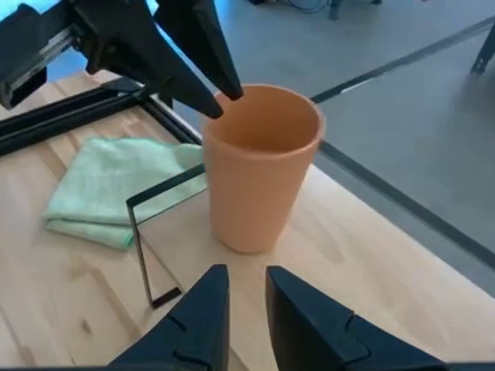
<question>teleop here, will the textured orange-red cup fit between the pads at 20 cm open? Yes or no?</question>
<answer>Yes</answer>
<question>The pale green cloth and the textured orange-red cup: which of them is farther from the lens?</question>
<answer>The pale green cloth</answer>
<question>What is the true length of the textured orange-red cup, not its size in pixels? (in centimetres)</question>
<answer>Approx. 13.1 cm</answer>
